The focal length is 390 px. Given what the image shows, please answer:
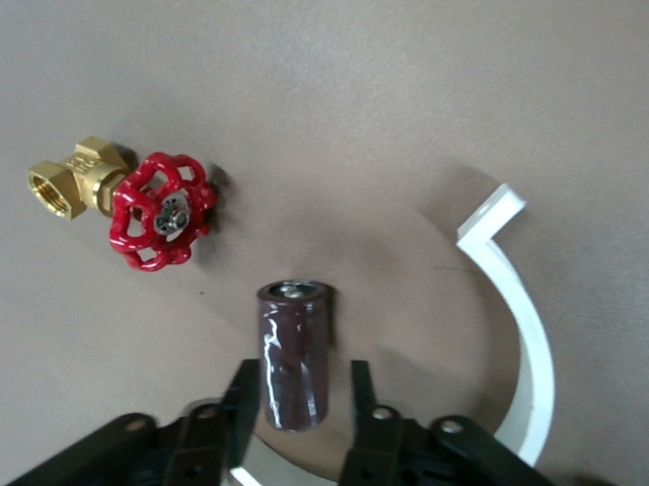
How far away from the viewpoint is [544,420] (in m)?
0.14

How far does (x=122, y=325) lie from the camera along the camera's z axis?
0.720 feet

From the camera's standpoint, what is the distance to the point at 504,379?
17.0 centimetres

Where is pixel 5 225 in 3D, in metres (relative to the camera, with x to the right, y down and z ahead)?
(-0.187, -0.013, 0.226)

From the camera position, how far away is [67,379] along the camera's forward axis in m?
0.24

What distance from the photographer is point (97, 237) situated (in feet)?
0.69

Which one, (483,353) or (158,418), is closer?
(483,353)

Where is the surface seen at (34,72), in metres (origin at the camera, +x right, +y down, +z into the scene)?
(-0.149, -0.089, 0.198)

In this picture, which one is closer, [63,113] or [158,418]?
[63,113]

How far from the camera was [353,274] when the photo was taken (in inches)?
7.00

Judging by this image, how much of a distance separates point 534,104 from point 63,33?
216 millimetres

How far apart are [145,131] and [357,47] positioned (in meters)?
0.11

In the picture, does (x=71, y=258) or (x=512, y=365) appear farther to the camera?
(x=71, y=258)

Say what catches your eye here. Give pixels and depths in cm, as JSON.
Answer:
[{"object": "brass valve", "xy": [152, 209], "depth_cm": 14.8}, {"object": "capacitor", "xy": [296, 353], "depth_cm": 16.1}]

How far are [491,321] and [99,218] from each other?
7.90 inches

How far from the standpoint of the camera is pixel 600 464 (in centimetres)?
16.7

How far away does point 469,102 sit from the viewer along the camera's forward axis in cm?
15.0

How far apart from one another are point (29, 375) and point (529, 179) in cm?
30.4
